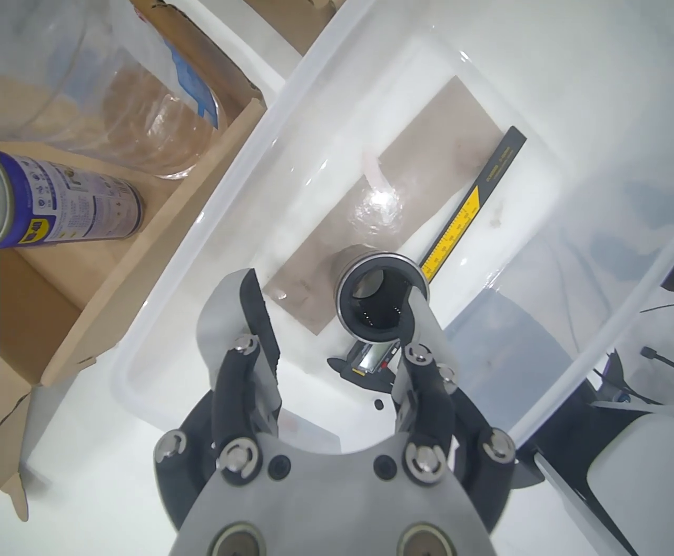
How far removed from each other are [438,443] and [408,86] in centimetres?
21.7

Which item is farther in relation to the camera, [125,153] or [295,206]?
[295,206]

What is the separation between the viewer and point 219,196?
0.316 ft

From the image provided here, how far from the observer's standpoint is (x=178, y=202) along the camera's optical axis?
12.0 centimetres

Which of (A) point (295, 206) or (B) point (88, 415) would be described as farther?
(B) point (88, 415)

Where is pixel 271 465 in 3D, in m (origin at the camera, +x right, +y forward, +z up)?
(-0.015, 0.060, -0.043)

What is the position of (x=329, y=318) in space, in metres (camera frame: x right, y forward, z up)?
(-0.002, 0.208, -0.024)

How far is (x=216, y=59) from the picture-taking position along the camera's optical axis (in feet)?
0.393

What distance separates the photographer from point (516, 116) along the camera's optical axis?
0.597ft

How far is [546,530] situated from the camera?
874 mm

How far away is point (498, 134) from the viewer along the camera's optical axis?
0.604 feet

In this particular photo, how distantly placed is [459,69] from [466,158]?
0.062 metres

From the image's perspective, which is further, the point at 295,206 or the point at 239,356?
the point at 295,206

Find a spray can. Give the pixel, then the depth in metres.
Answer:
(69, 201), 0.119 metres

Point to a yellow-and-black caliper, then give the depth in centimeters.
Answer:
(468, 210), 18.7 centimeters

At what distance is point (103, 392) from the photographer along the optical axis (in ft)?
0.692

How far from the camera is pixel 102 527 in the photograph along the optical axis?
24.7cm

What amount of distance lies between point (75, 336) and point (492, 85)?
12.66 inches

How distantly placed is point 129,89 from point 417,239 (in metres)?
0.183

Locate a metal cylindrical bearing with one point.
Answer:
(382, 294)

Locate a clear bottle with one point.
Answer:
[131,116]

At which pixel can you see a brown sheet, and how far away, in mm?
(422, 158), 185 mm
